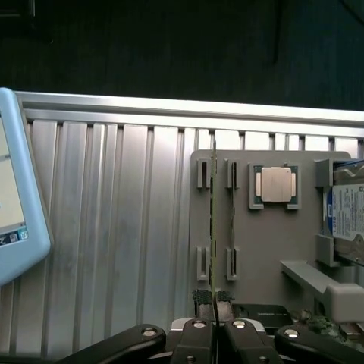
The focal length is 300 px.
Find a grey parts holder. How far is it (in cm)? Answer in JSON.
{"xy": [259, 250], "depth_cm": 37.8}
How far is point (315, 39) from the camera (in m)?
1.27
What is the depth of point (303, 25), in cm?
127.0
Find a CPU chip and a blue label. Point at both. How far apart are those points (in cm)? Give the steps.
CPU chip: pixel (275, 185), depth ≈ 36.9 cm
Blue label: pixel (362, 220), depth ≈ 29.1 cm
Gap in the image plane ≈ 7.4 cm
Depth gap = 36.9 − 29.1 = 7.8 cm
Distance = √(gap in the image plane² + depth gap²) = √(7.4² + 7.8²) = 10.8 cm
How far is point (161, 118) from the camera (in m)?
0.39
